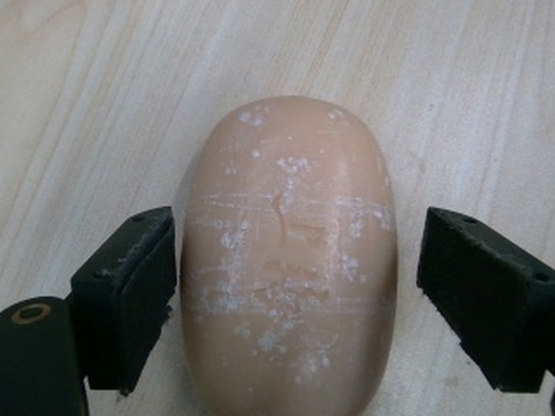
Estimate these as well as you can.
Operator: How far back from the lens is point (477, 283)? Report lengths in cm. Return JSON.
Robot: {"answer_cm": 8}
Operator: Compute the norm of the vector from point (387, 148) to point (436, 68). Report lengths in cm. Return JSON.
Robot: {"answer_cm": 3}
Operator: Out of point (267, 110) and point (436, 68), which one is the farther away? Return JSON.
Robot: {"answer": "point (436, 68)"}
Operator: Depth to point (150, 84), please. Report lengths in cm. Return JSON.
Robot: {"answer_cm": 13}
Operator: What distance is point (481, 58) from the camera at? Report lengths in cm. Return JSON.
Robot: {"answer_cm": 13}
